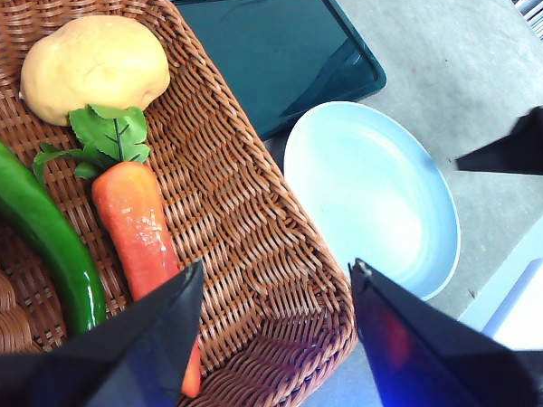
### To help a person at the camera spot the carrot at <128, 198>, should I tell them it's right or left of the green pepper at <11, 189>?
right

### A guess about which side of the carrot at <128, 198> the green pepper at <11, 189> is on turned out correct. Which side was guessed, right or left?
left

